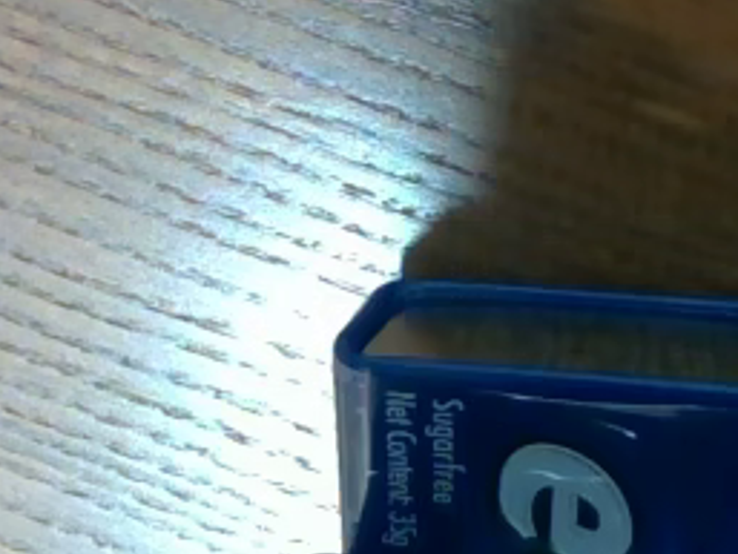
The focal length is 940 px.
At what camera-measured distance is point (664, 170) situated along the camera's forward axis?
0.082m

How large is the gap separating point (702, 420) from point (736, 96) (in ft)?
0.098

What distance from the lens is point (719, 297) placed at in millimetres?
84

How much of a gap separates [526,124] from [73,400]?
6.0 cm

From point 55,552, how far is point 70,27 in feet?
0.203

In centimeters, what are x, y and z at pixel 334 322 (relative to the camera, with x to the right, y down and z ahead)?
(-0.3, 0.5, 9.8)

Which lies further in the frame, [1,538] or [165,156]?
[1,538]

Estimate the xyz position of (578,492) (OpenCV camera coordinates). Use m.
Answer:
(0.016, 0.017, 0.072)

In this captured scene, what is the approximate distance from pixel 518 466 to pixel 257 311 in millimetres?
37

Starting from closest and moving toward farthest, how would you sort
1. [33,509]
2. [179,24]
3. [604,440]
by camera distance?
[604,440], [179,24], [33,509]

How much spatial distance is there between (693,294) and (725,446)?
2.1 cm

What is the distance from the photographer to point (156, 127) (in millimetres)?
96

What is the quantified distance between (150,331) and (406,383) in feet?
0.132

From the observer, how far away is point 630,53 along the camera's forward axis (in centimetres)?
8.0

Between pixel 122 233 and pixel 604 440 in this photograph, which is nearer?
pixel 604 440

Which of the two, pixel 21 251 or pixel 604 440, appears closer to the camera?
pixel 604 440

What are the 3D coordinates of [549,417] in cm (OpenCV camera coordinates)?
(1.4, 1.1, 7.1)

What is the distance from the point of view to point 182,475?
0.360 feet

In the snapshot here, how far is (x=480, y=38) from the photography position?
0.275 ft

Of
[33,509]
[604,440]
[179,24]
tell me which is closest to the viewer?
[604,440]

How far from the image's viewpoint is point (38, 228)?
0.104 meters

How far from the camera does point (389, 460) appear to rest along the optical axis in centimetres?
7.5

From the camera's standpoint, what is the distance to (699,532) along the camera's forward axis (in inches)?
2.75
